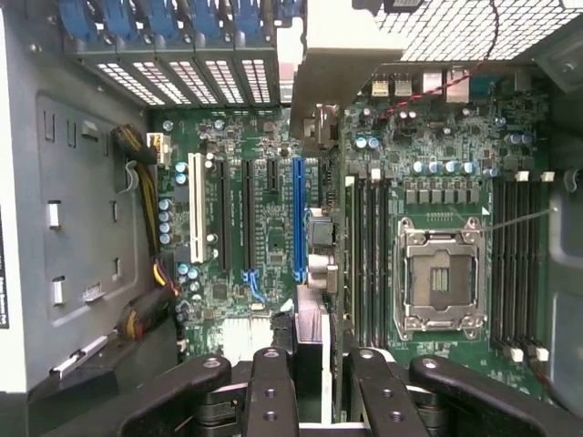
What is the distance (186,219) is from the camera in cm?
29.3

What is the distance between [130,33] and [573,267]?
338 mm

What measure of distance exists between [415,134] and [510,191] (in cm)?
9.0

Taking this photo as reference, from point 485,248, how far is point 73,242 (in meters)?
0.30

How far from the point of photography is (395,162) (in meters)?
0.29

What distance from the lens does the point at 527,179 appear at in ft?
0.92

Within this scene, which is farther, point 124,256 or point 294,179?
point 294,179

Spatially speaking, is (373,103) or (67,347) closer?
(67,347)

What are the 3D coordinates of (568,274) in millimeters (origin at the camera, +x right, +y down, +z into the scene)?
(219, 40, 278)

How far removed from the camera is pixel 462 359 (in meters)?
0.30

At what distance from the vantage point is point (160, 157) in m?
0.27

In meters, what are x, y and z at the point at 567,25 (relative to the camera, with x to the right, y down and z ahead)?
(0.157, -0.113, 0.202)

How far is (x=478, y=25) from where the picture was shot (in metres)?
0.19

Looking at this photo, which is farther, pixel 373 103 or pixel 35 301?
pixel 373 103

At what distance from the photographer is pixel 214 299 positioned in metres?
0.30

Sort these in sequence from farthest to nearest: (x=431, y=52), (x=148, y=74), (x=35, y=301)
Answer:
(x=431, y=52), (x=148, y=74), (x=35, y=301)

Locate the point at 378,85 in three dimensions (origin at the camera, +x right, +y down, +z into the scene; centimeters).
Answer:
(6.7, -10.6, 27.3)

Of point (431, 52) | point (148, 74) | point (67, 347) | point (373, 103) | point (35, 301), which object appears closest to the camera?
point (35, 301)

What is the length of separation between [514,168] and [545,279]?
97mm

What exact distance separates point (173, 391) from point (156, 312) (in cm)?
16.8

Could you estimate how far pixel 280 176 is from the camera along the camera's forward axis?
0.957 feet

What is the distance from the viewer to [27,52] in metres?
0.16

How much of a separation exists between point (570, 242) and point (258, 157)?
0.839ft
